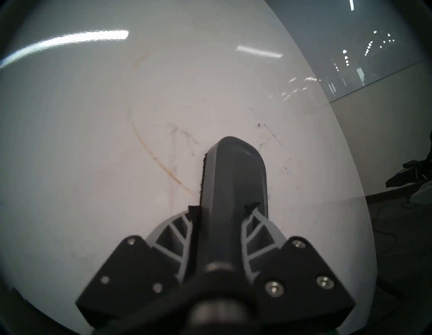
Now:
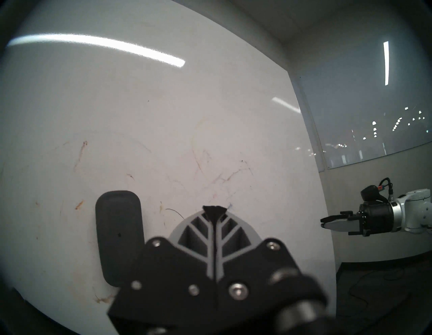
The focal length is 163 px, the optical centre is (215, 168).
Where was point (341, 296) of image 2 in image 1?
hidden
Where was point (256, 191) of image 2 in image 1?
[293, 166]
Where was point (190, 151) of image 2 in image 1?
[128, 129]
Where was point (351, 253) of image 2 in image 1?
[363, 186]
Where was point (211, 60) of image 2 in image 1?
out of view
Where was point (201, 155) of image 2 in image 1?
[167, 129]
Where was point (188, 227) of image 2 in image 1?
on the gripper
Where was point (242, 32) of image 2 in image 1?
out of view
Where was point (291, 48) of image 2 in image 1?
out of view
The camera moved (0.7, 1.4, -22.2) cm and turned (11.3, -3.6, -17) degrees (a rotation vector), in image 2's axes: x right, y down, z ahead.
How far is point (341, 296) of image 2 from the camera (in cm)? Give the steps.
Same point in image 1: hidden, so can't triangulate
Depth ≈ 132.5 cm
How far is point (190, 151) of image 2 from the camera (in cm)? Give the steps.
Same point in image 1: (128, 129)
Lens distortion: small
With the camera's turn undone = (128, 129) rotated by (-11.3, 3.6, 17) degrees = (153, 142)
Shift in x = 153 - 190 = -37 px
Pixels from centre = 153 - 215 = -62 px
Depth = (focal length * move right - pixels from centre * move ahead) / shift = (163 * 0.7 - (-62) * (-22.2)) / (-37) = (114.1 - 1376.4) / (-37) = -1262.3 / (-37) = 34.1 cm
